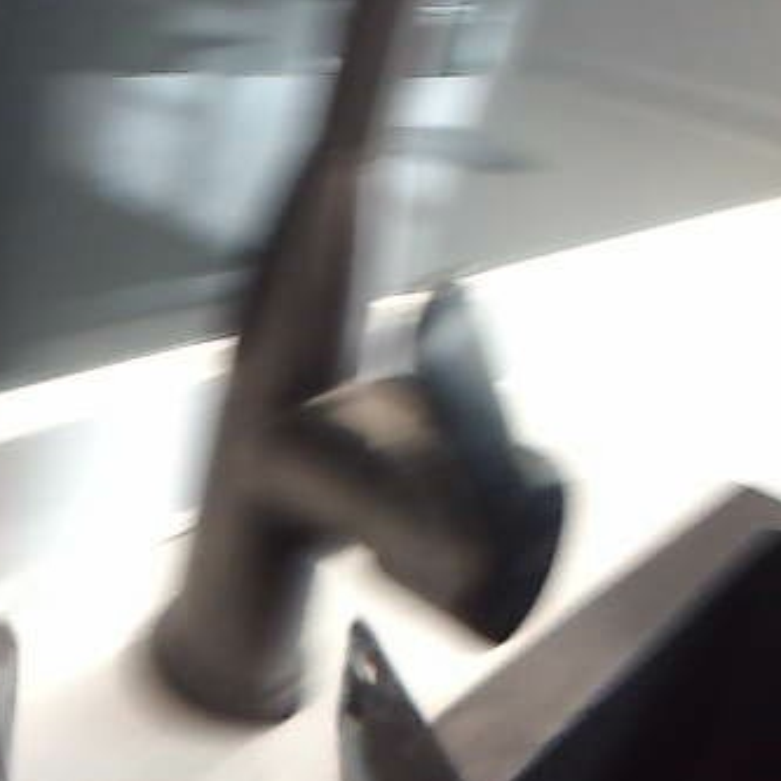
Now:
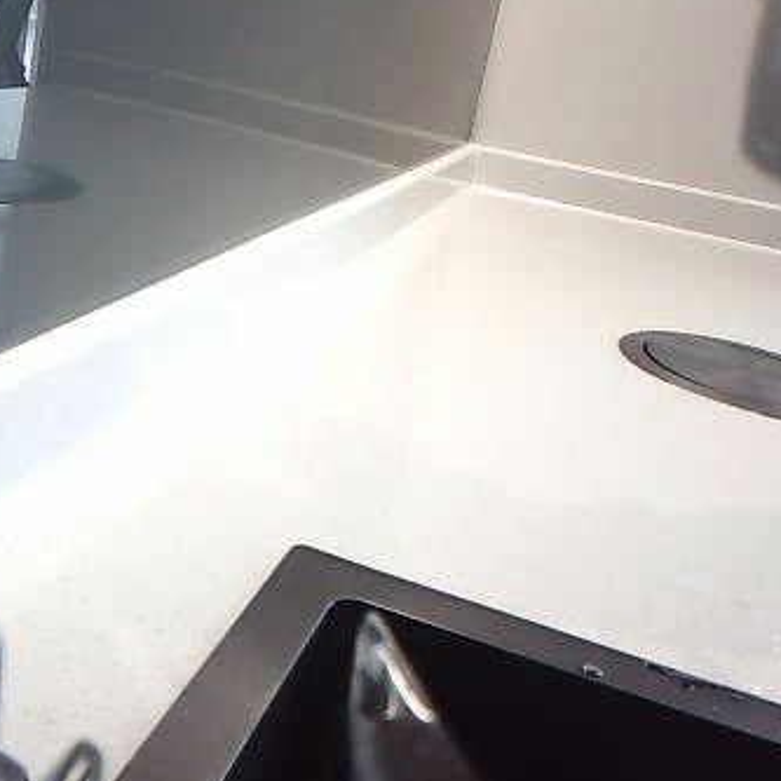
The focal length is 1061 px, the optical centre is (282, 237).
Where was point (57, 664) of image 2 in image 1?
hidden
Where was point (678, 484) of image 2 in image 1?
out of view
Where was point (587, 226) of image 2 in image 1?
out of view
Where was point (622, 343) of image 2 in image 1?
out of view
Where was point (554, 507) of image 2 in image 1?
out of view
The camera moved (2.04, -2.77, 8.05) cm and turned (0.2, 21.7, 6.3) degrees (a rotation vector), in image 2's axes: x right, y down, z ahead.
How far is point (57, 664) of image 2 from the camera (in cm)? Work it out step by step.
Match in image 1: hidden, so can't triangulate
Depth ≈ 33.0 cm
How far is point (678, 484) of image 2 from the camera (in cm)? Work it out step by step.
Match in image 1: out of view, so can't triangulate
Depth ≈ 55.1 cm
